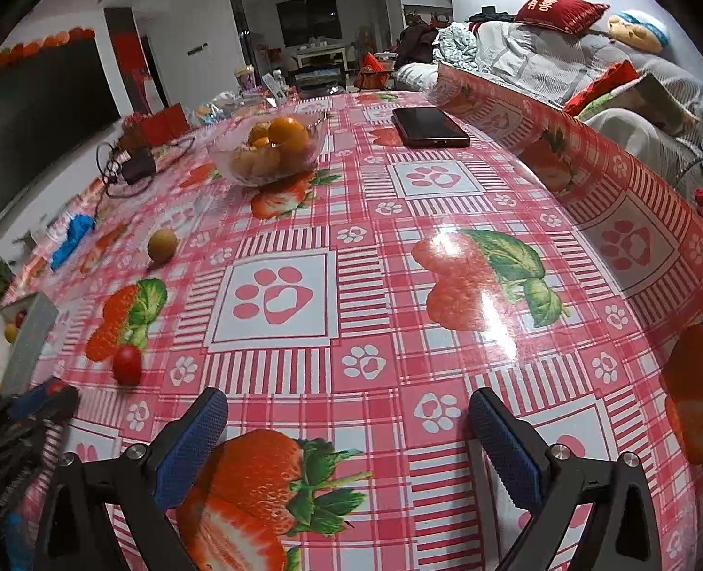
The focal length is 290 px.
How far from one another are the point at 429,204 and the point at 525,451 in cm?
18.4

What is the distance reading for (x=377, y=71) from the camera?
1.86 m

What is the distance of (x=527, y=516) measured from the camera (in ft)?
0.23

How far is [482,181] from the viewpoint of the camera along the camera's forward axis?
0.23 m

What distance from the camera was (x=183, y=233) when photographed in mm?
233

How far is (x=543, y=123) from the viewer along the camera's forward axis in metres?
0.23

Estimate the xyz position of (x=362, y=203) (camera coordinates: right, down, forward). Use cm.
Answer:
(0.9, -6.4, 22.1)

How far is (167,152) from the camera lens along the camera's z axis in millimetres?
497

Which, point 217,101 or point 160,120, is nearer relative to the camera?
point 217,101

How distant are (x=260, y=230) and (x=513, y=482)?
0.710 ft

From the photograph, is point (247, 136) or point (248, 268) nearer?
point (248, 268)

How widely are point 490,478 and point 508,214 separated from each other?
18.0cm

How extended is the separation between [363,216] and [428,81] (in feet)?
6.16

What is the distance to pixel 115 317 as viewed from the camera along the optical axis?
0.17m

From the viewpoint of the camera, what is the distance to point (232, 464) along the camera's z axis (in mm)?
100

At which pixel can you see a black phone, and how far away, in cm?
(430, 127), 31.3 cm

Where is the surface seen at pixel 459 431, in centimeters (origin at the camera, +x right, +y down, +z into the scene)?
(4.5, 5.9, 10.2)

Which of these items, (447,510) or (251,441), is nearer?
(447,510)
